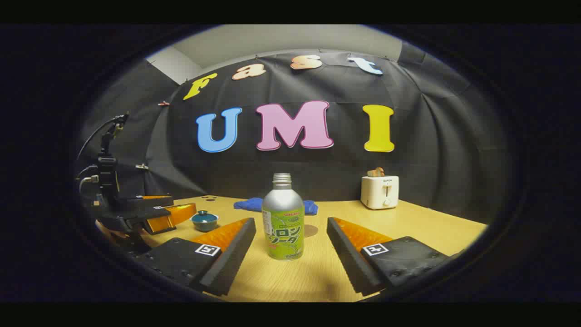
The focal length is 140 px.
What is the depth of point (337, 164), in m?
0.627
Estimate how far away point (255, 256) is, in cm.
20.6
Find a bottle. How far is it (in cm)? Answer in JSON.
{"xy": [283, 216], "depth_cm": 18.2}
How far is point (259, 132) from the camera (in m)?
0.637
